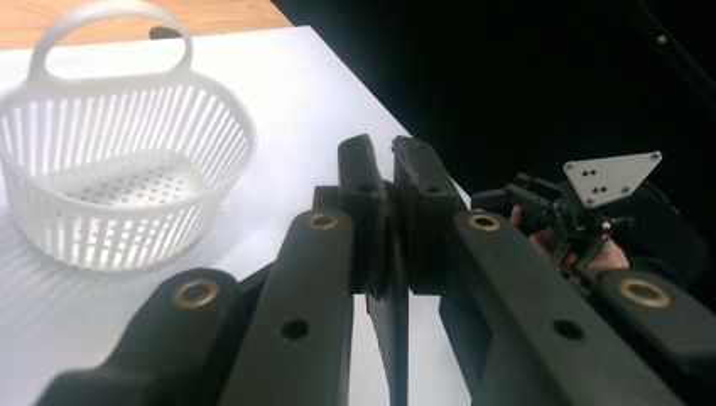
Operator: From where this photo was taken, how far away is the basket at pixel (119, 170)?
Robot: approx. 28.1 cm
Operator: Hey, which is nearer the camera, the spot at (502, 193) or the spot at (66, 185)?
Robot: the spot at (66, 185)
Operator: For this image, determine the depth of the spot at (309, 251).
Robot: approx. 7.0 cm
Operator: is the spot at (417, 357) closer than 62 cm to the camera
Robot: yes
Operator: Depth to the spot at (27, 224), please.
Robot: approx. 20.7 cm
Operator: Estimate depth: the spot at (488, 256).
Robot: approx. 6.7 cm
